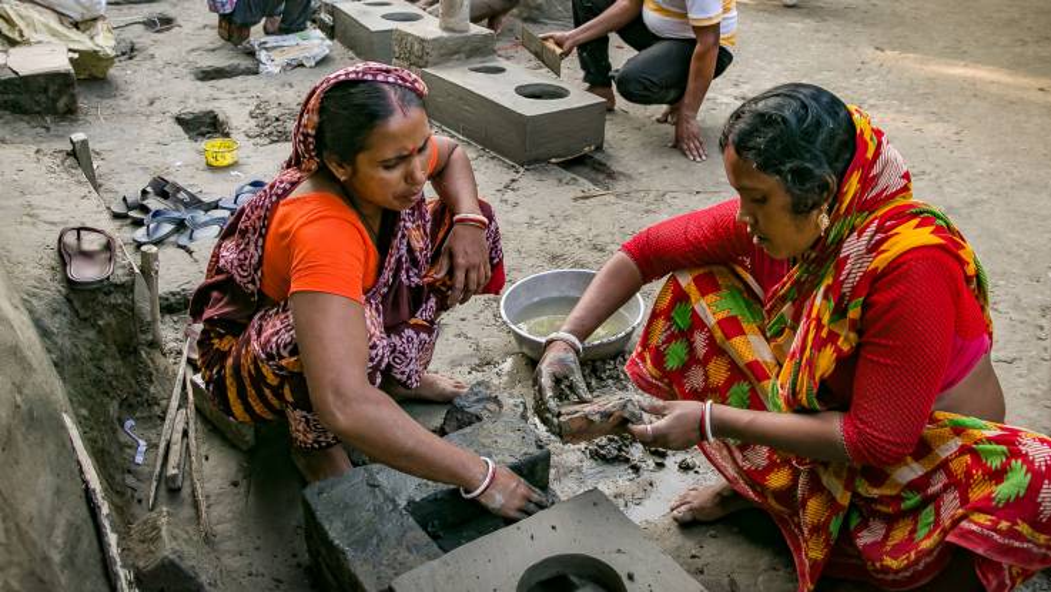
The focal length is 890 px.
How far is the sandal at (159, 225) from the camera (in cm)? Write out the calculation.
Endpoints: (136, 243), (183, 211)
Real span ≈ 25.4 cm
Span in the image = √((183 − 136)² + (243 − 211)²) = 57 px
Distance = focal length × real span / span in the image = 890 × 25.4 / 57 = 396.6 cm
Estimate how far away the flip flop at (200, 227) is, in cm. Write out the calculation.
Endpoints: (177, 238), (230, 213)
Real span ≈ 26.3 cm
Span in the image = √((230 − 177)² + (238 − 213)²) = 59 px
Distance = focal length × real span / span in the image = 890 × 26.3 / 59 = 396.7 cm
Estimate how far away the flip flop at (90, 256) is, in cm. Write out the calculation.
Endpoints: (86, 225), (86, 287)
Real span ≈ 18.5 cm
Span in the image = 287 − 225 = 62 px
Distance = focal length × real span / span in the image = 890 × 18.5 / 62 = 265.6 cm
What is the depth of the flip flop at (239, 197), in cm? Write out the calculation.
Endpoints: (222, 209), (263, 180)
Real span ≈ 24.2 cm
Span in the image = √((263 − 222)² + (209 − 180)²) = 50 px
Distance = focal length × real span / span in the image = 890 × 24.2 / 50 = 430.8 cm
